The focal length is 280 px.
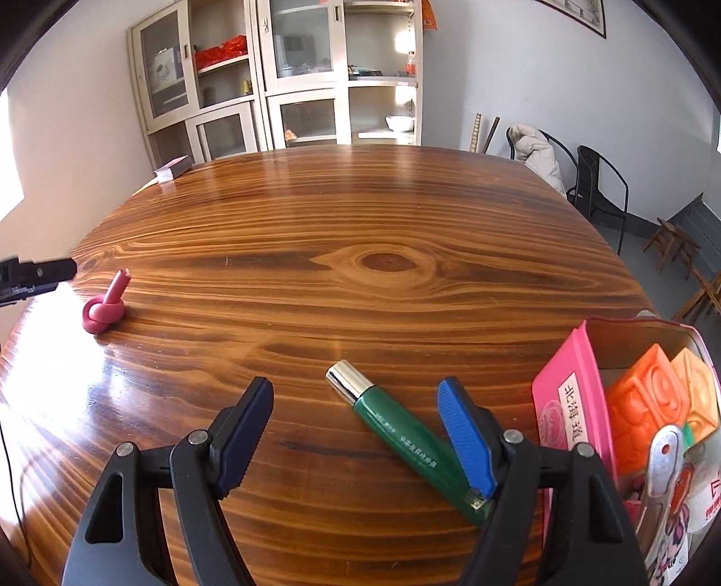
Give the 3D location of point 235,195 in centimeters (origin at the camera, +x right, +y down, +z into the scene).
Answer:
(-18.1, -17.0, 36.9)

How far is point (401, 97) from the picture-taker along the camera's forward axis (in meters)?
1.284

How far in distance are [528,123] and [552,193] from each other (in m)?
1.676

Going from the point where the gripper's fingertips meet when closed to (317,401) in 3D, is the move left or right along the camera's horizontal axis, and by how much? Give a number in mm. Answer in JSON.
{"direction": "left", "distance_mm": 22}

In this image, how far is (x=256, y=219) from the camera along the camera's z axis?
11.97 inches

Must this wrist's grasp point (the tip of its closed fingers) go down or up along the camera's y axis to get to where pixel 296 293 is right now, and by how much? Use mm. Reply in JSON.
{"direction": "up", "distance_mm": 48}

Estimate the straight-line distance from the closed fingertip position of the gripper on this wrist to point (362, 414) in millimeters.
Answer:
16

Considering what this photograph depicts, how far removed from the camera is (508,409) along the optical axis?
13.7 cm

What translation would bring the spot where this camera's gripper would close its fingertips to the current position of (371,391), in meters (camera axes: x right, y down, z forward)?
(0.007, 0.005, 0.004)

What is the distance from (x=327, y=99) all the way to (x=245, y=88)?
1.890ft

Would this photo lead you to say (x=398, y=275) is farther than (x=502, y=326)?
Yes

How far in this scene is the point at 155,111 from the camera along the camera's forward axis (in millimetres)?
1039

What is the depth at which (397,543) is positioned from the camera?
0.093 meters

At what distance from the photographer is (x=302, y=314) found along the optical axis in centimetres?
19.5

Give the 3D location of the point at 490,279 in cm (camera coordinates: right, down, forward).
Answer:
(11.5, -2.4, 21.5)

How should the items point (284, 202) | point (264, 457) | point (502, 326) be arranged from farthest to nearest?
point (284, 202) > point (502, 326) > point (264, 457)

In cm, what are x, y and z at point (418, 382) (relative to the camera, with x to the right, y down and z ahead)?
(3.7, 4.3, 15.5)

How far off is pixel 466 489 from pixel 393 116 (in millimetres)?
1710

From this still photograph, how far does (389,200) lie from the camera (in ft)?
1.052

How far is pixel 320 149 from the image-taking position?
523 mm

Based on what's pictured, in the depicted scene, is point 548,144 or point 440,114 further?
point 440,114

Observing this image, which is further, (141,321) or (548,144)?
(548,144)

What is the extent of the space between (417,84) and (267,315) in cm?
144.5

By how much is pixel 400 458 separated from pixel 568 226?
376 mm

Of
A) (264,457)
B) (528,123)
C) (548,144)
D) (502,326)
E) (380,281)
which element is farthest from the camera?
(528,123)

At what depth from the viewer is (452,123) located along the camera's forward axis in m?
1.448

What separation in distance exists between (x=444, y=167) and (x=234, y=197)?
1.153ft
